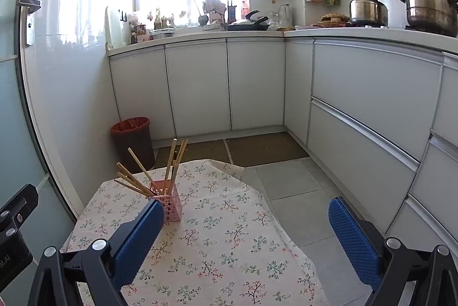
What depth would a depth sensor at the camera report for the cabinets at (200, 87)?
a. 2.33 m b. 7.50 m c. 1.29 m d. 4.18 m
c
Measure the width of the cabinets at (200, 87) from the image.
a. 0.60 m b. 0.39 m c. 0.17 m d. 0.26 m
b
